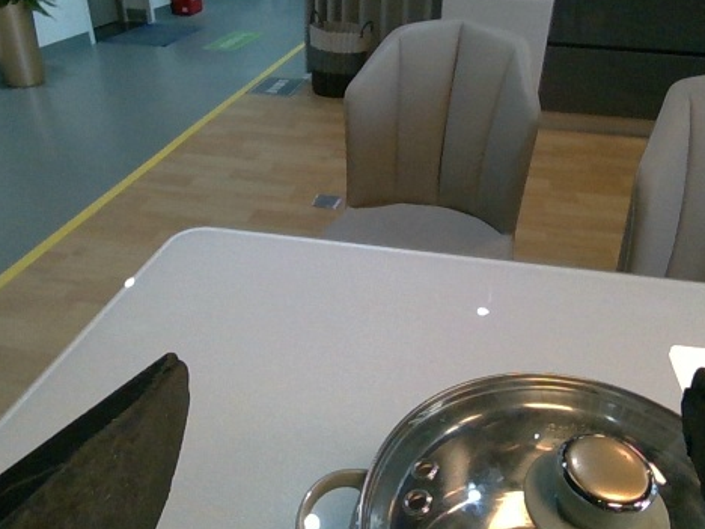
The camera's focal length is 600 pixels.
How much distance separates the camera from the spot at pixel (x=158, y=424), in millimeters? 90 millimeters
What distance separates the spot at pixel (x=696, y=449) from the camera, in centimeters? 9.5 centimeters
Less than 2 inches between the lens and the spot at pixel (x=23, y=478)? no
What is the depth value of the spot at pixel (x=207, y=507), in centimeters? 48.9 centimeters
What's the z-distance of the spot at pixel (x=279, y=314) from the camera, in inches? 28.0 inches
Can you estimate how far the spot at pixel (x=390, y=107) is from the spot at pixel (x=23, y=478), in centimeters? 149.6 centimeters
